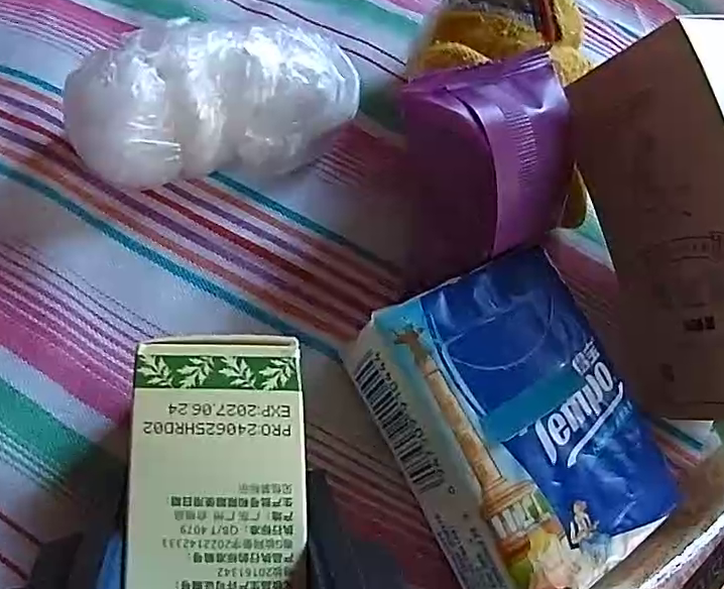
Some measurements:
1. How far is the yellow stuffed toy at (509, 16) from me, looking through this camera?
Around 6.3 inches.
2. In this image, which is closer: the point at (123, 527) or the purple packet at (489, 157)?
The point at (123, 527).
3. which of the blue Tempo tissue pack at (529, 420) and the point at (222, 505) does the camera see from farther away
The blue Tempo tissue pack at (529, 420).
4. Report the depth value at the tan box at (711, 218).
Around 5.1 inches.
5. Estimate how far from the lens the point at (259, 496) is.
Around 3.7 inches.
6. i need the depth for the point at (560, 243)
Around 7.2 inches.
7. what is distance of the point at (280, 77) to the camera
Around 5.3 inches.
